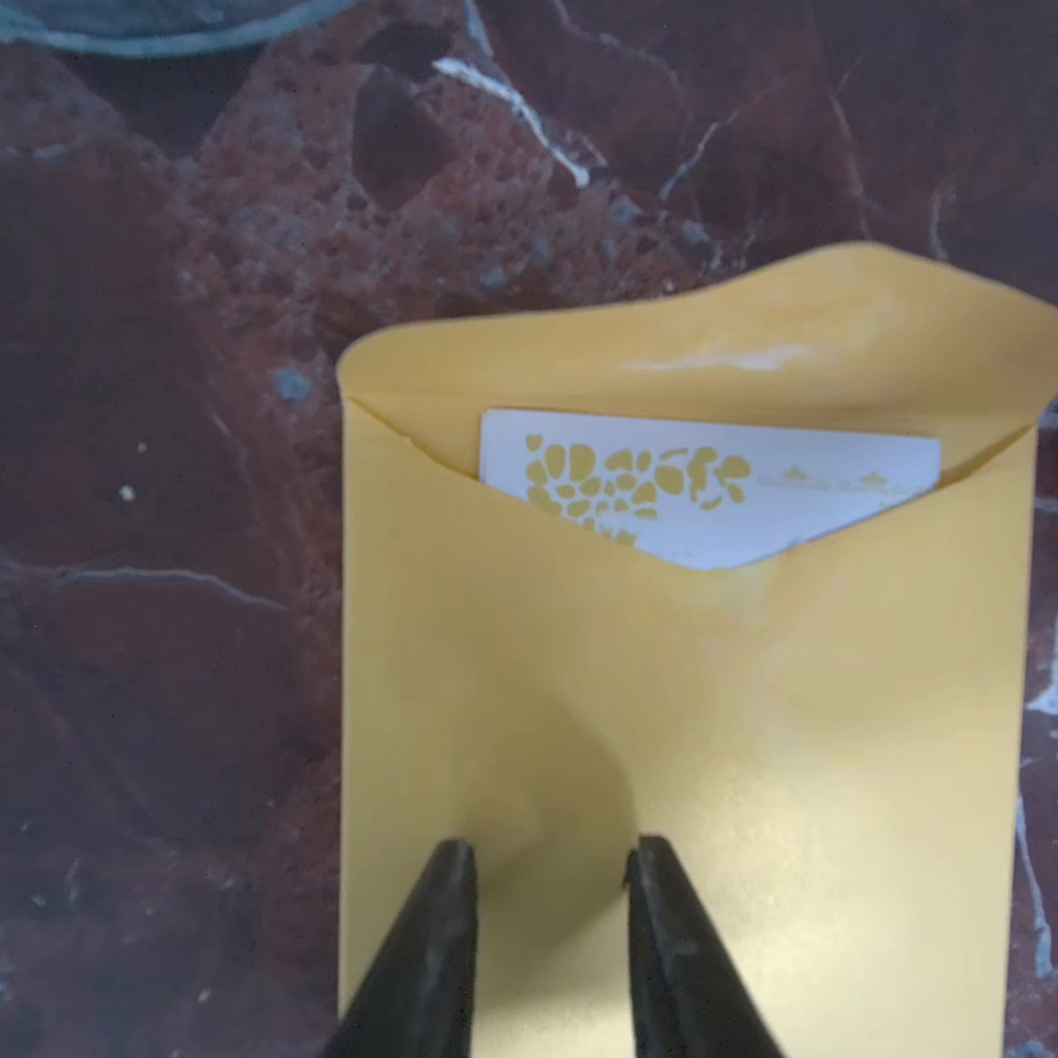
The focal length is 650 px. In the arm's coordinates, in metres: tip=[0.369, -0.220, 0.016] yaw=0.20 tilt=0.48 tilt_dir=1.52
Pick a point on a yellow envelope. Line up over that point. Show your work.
Yellow envelope: pixel (683, 732)
Spot straight below the gripper: (549, 859)
Error right in the image ≈ 0.021 m
Error up in the image ≈ 0.017 m
Image right, in the arm's axes = (cos(yaw), sin(yaw)) = (cos(0.20), sin(0.20)) = (0.980, 0.199)
Image up, in the arm's axes = (-sin(yaw), cos(yaw)) = (-0.199, 0.980)
Move = error right × image right + error up × image up = 0.021 × (0.980, 0.199) + 0.017 × (-0.199, 0.980) = (0.017, 0.021) m
Goal = tip + move = (0.369, -0.220) + (0.017, 0.021) = (0.386, -0.199) m
Distance to move = √(0.017² + 0.021²) = 0.027 m
Already lined up (within 0.02 m)? 0.027 ≥ 0.02, so no
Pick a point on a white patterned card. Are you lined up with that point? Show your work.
White patterned card: pixel (711, 491)
Spot straight below the gripper: (549, 859)
Error right in the image ≈ 0.025 m
Error up in the image ≈ 0.052 m
Image right, in the arm's axes = (cos(yaw), sin(yaw)) = (cos(0.20), sin(0.20)) = (0.980, 0.199)
Image up, in the arm's axes = (-sin(yaw), cos(yaw)) = (-0.199, 0.980)
Move = error right × image right + error up × image up = 0.025 × (0.980, 0.199) + 0.052 × (-0.199, 0.980) = (0.014, 0.056) m
Goal = tip + move = (0.369, -0.220) + (0.014, 0.056) = (0.383, -0.164) m
Distance to move = √(0.014² + 0.056²) = 0.058 m
Lined up (within 0.02 m)? 0.058 ≥ 0.02, so no
